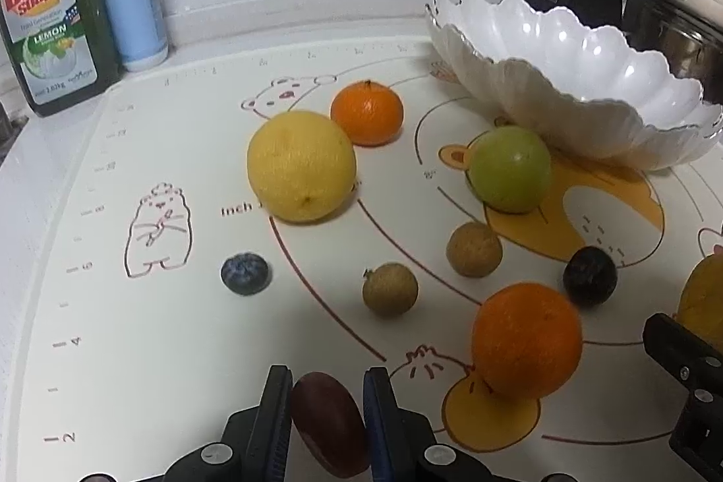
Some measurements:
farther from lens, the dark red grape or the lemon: the lemon
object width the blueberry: 0.022 m
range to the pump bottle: 0.323 m
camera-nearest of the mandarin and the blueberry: the blueberry
